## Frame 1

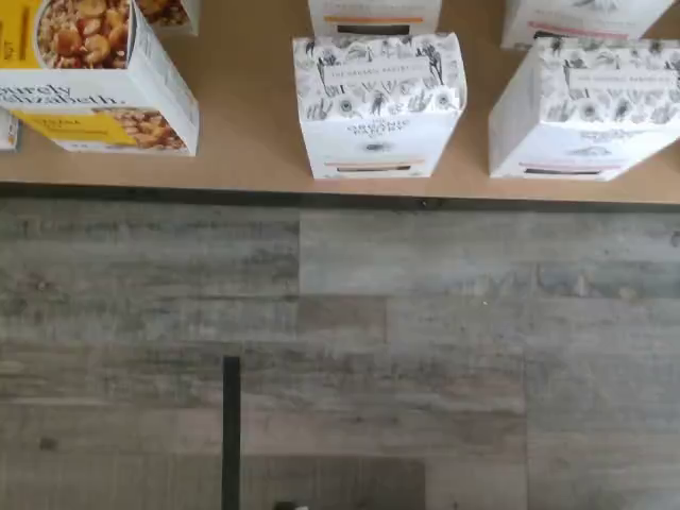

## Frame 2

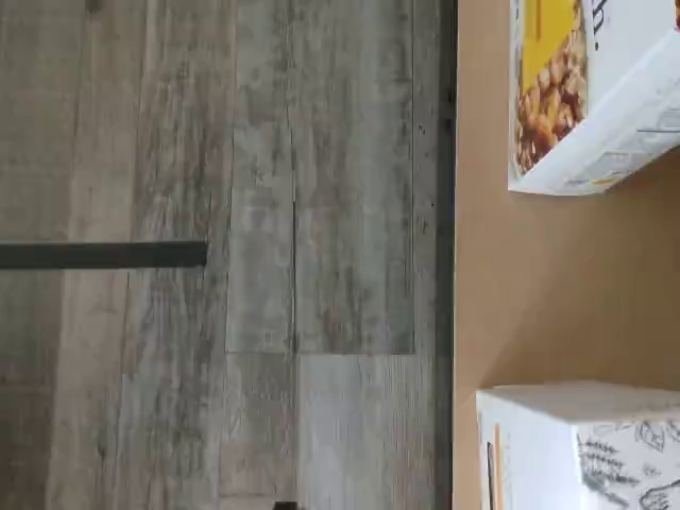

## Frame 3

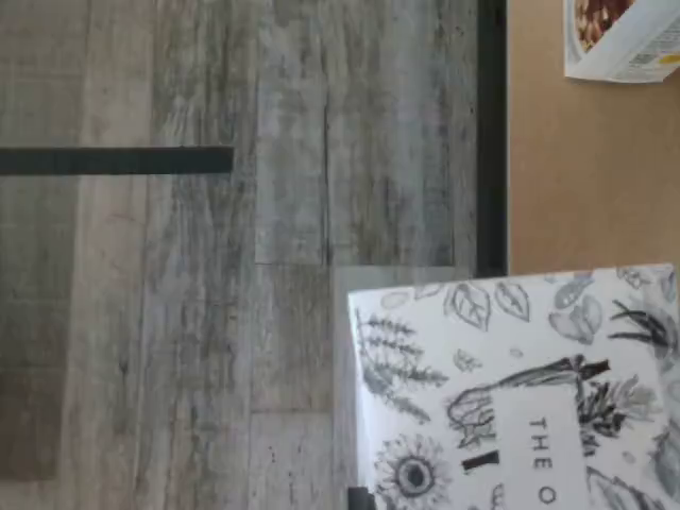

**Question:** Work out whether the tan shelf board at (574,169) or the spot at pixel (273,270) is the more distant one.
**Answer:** the spot at pixel (273,270)

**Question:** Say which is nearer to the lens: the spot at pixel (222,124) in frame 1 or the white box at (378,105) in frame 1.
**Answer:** the white box at (378,105) in frame 1

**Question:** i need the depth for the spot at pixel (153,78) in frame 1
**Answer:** 505 millimeters

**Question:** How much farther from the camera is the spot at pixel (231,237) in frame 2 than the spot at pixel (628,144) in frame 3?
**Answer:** 101 millimeters

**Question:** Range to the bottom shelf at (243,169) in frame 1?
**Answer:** 653 millimeters

